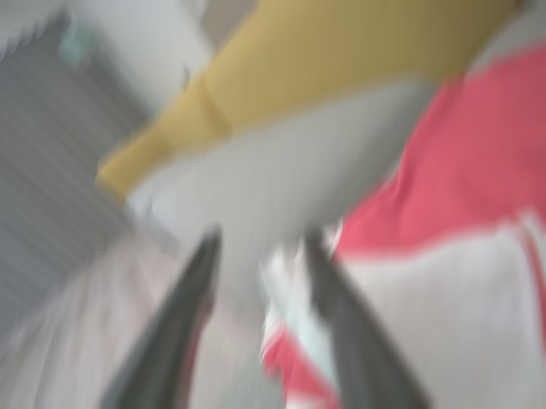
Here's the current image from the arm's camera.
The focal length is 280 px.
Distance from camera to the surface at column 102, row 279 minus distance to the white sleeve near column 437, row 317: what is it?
6.2 feet.

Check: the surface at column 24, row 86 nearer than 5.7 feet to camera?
No.

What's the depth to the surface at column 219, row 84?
4.0 feet.

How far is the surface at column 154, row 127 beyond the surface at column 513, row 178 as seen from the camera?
7.1 feet.

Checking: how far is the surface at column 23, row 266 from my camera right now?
8.5 feet.

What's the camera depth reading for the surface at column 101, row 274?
7.2 feet.

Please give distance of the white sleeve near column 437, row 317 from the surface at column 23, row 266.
11.9 feet.

